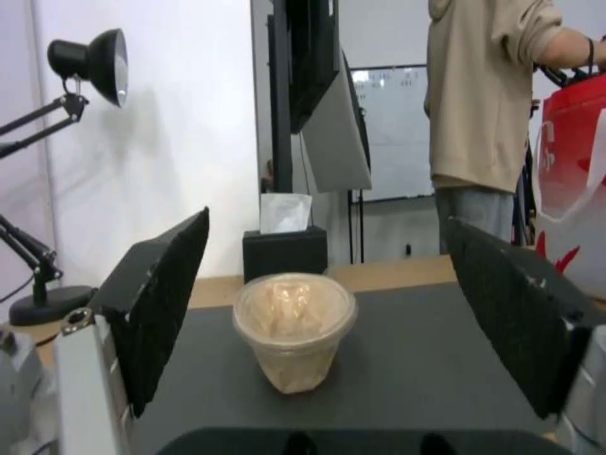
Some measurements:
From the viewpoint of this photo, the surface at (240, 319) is 35.6 centimetres away.
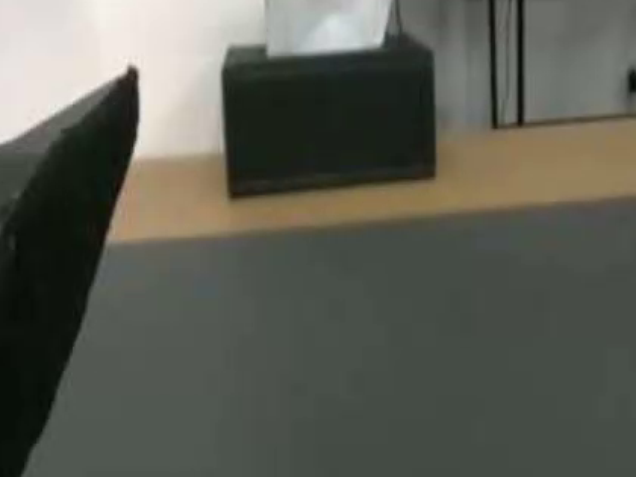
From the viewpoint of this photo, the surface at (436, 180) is 73.0 centimetres away.
